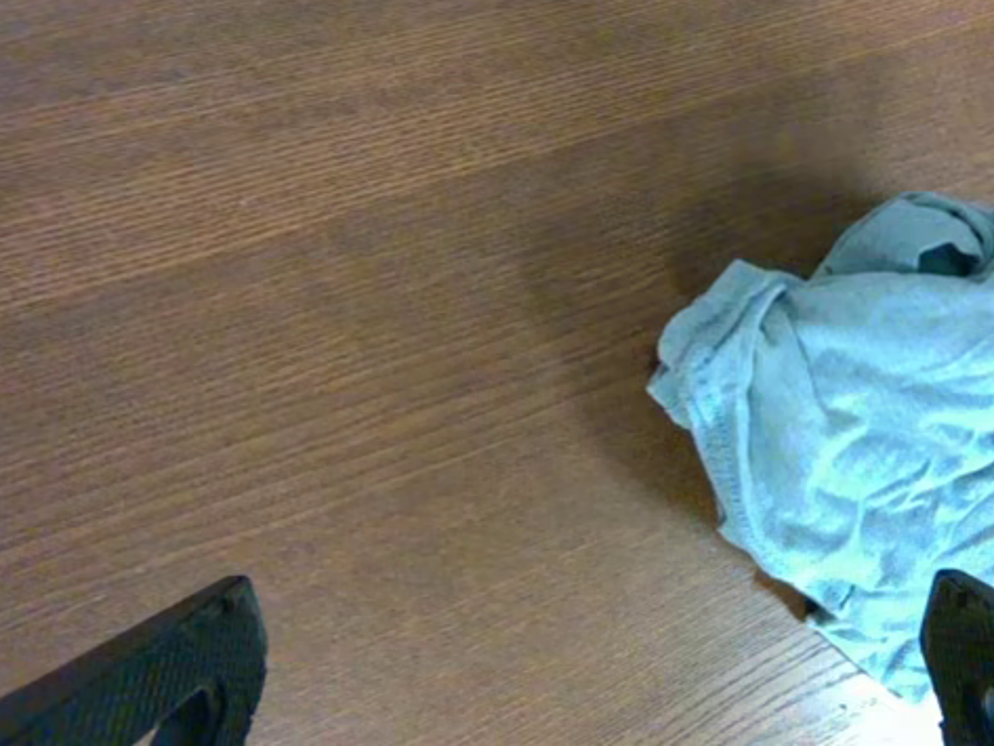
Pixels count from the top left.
> Which way is the cloth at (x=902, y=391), left or right of the gripper jaws?
right
> Forward gap along the gripper's pointing direction between gripper tips and the cloth in cm? A rough figure will do. Leave out the unit.
14
